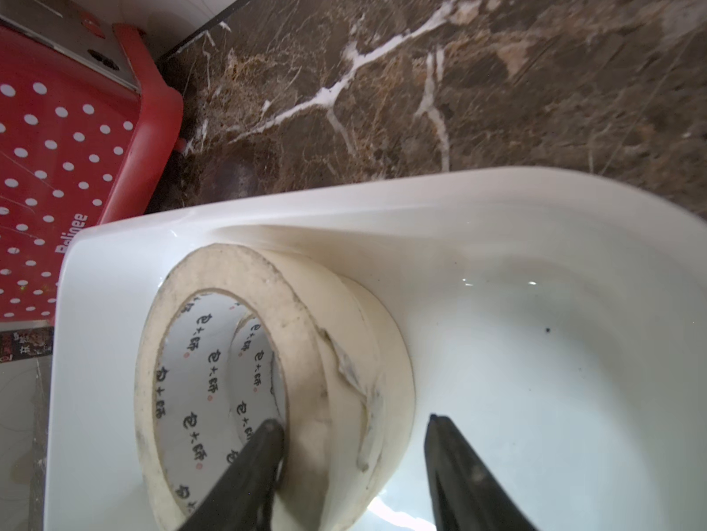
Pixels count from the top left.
nearest to cam (the spot at 15,389|the spot at 684,165) - The spot at 684,165
nearest to cam (the spot at 228,136|the spot at 539,385) - The spot at 539,385
nearest to cam (the spot at 549,86|the spot at 132,94) - The spot at 549,86
lens-to-spot at 416,100 distance - 15.4 centimetres
